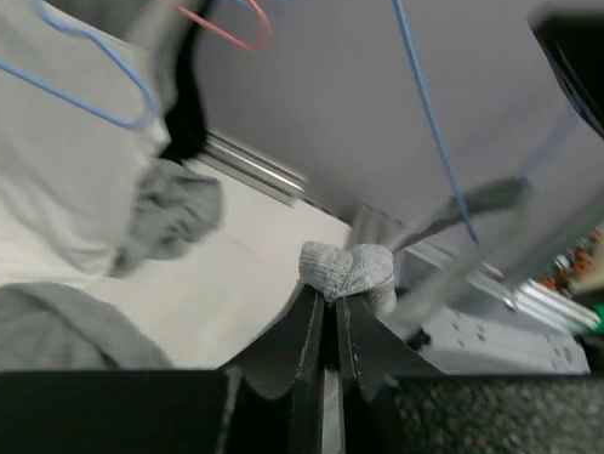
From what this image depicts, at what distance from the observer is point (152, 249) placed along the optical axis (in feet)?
1.89

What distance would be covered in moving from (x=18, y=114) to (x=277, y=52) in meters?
0.32

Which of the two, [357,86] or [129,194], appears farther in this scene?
[357,86]

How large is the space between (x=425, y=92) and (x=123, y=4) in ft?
1.21

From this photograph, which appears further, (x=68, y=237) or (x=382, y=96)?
(x=382, y=96)

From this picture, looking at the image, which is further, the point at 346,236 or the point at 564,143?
the point at 346,236

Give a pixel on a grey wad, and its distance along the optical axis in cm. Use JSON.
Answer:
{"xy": [348, 267], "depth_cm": 13.2}

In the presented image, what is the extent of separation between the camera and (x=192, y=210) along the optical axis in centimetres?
64.1

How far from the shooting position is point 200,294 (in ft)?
1.88

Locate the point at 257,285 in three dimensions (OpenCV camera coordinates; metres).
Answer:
(-0.056, 0.075, 0.612)

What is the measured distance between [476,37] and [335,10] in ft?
0.58

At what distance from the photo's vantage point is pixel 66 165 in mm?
505

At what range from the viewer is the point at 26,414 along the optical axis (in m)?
0.03

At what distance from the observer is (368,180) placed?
0.75 metres

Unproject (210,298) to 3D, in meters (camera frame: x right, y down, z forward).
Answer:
(-0.108, 0.084, 0.574)

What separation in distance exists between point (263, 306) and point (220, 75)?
0.34 metres

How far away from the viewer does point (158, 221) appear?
0.59m

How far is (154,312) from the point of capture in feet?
1.75
